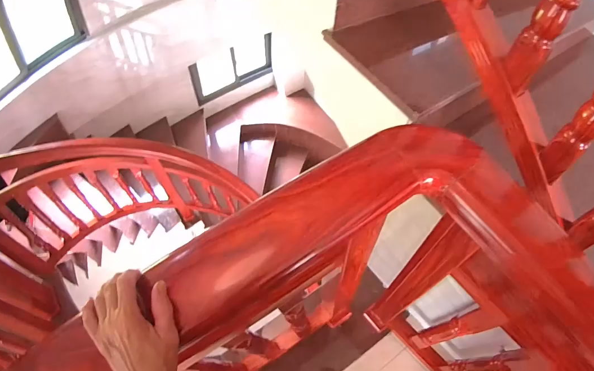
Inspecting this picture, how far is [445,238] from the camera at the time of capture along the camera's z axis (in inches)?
19.04

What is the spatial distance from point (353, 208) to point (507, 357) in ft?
1.655

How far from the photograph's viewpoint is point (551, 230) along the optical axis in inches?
13.73

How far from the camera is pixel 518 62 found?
1.357 ft

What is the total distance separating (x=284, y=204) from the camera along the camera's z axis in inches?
15.11

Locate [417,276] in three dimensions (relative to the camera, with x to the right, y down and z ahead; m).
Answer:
(0.232, 0.186, 0.648)

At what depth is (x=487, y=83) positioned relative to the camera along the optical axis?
0.476 m

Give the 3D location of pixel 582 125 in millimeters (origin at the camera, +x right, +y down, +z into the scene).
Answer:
(397, -85, 363)

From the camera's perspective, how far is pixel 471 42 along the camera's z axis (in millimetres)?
469

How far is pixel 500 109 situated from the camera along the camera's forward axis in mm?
478

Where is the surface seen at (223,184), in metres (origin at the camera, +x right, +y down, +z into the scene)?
(-0.564, -0.005, 2.618)

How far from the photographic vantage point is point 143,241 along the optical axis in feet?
7.673

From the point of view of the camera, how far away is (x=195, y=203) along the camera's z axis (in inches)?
110.23
